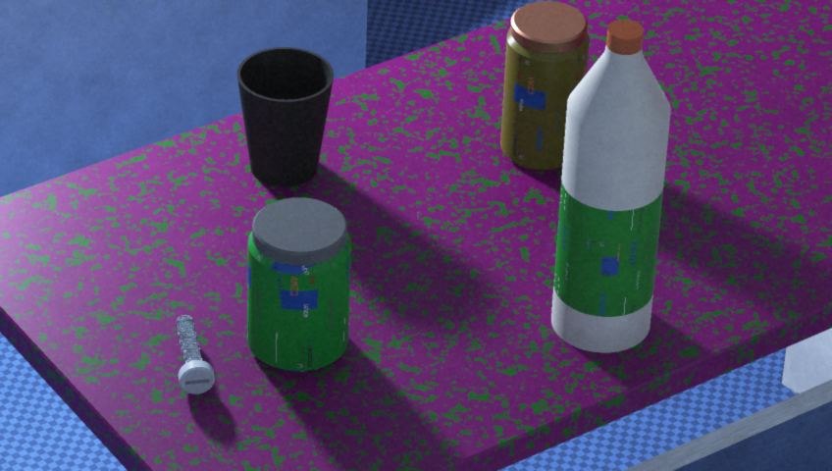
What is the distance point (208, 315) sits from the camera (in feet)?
10.060

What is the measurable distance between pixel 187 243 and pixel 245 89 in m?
0.150

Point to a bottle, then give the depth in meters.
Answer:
(610, 198), 2.943 meters

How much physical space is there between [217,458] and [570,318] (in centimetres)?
34.6

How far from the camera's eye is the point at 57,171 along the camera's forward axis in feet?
15.522

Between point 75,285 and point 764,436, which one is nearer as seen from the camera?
point 764,436

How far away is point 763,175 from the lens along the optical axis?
326.6cm

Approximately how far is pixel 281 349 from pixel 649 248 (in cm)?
32.9

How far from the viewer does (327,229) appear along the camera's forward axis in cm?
295.5

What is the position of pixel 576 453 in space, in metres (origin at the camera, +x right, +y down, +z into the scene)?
(0.203, 0.276, 4.389)

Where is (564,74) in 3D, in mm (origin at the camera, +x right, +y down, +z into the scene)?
(137, -149, 3190)

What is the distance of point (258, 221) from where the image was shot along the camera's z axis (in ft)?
9.715

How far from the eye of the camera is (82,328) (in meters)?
3.046

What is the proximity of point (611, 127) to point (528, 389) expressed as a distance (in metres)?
0.253

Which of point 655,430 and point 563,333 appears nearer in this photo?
point 563,333

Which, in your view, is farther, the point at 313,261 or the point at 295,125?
the point at 295,125

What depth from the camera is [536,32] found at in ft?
10.431

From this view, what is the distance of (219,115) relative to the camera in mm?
4854
